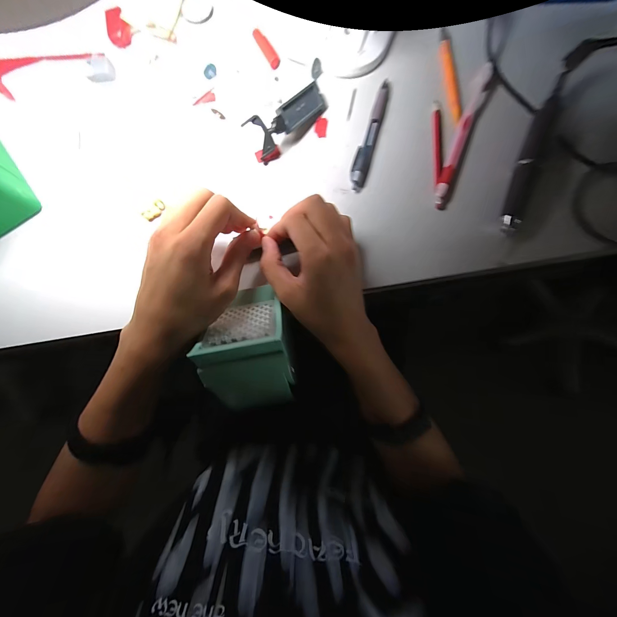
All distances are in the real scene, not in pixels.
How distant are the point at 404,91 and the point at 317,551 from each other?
0.513 m

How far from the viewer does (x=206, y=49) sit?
316mm

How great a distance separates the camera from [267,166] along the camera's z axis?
302mm

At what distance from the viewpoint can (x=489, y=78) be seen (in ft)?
0.985

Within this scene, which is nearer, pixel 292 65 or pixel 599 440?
pixel 292 65

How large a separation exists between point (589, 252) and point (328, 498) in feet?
1.356

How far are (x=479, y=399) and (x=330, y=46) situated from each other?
1.431 metres

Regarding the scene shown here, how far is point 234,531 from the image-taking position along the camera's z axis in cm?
25.6

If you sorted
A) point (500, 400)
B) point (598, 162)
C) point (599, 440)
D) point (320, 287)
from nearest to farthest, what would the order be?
point (320, 287), point (598, 162), point (599, 440), point (500, 400)

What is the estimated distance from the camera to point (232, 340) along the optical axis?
0.222 m

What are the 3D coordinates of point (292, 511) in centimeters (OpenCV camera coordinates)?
(-1.8, 22.5, 28.9)

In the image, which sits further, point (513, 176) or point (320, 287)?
point (513, 176)

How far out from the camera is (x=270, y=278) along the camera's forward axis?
23.6cm

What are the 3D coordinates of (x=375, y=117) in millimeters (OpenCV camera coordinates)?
(77, -219, 300)

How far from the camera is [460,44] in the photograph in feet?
1.018

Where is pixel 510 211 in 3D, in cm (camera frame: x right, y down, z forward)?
(21.5, -10.3, 27.8)

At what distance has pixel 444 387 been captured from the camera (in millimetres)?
1396

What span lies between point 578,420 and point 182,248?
1258 mm

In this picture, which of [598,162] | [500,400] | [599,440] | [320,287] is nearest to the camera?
[320,287]

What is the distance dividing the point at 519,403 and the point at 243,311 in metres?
1.314

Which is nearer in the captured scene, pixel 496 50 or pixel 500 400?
pixel 496 50

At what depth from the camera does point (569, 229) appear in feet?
0.949

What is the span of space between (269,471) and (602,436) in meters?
1.041
